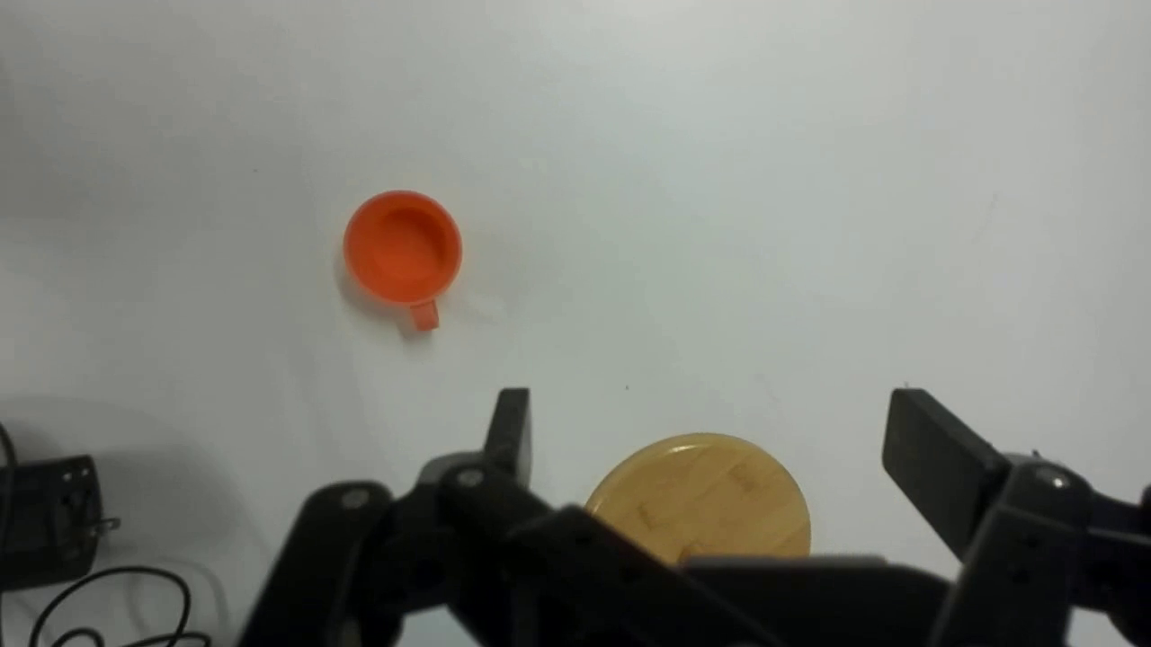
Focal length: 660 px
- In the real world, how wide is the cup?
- 6.2 centimeters.
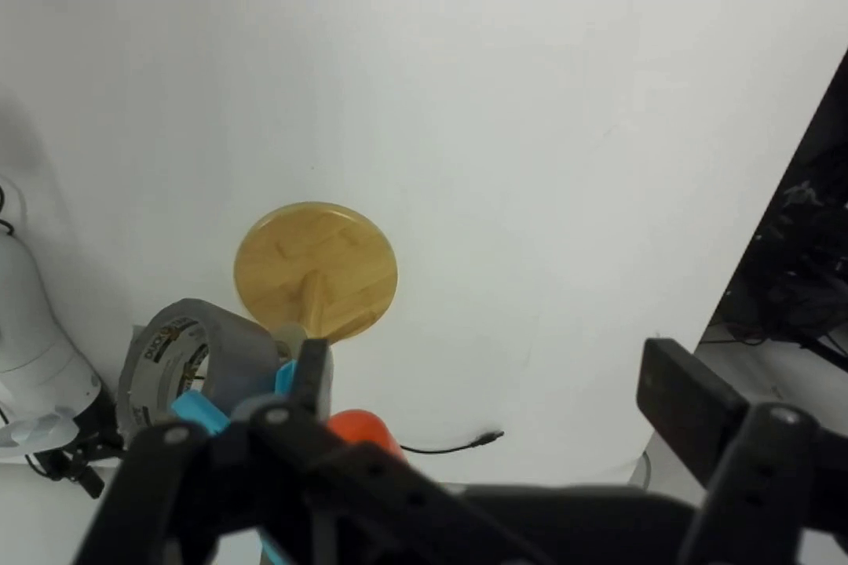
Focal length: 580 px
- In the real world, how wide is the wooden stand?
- 16.4 centimeters.
